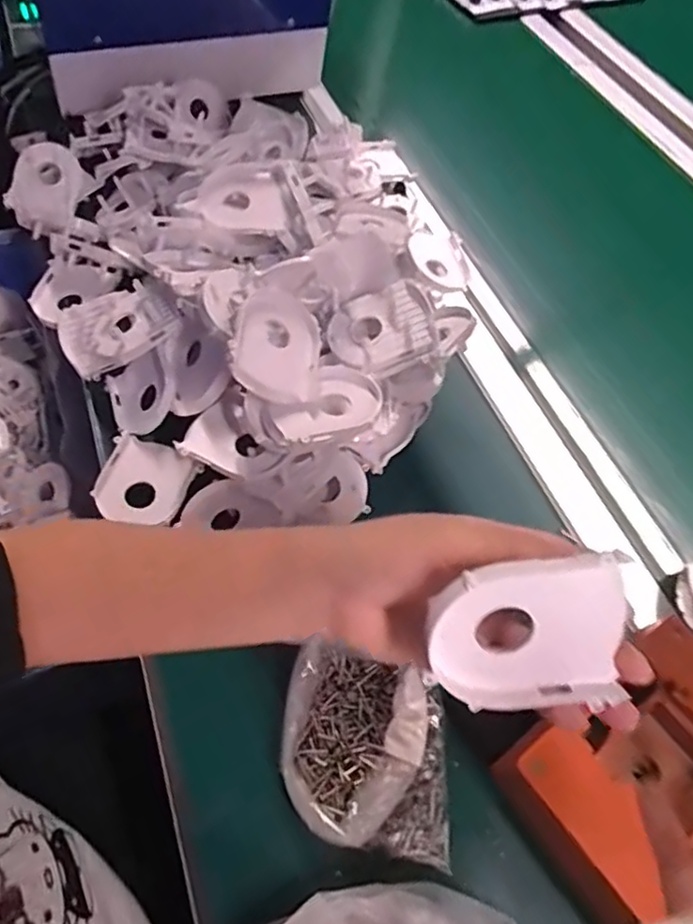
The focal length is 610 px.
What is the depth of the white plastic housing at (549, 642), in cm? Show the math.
Edges: (426, 632), (626, 632)
True span ≈ 8.2 cm
Span in the image = 626 - 426 = 200 px
Depth = focal length * true span / span in the image = 610 * 8.2 / 200 = 25.0 cm
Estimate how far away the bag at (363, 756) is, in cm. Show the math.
Edges: (345, 649), (345, 849)
True span ≈ 12.7 cm
Span in the image = 849 - 649 = 200 px
Depth = focal length * true span / span in the image = 610 * 12.7 / 200 = 38.7 cm
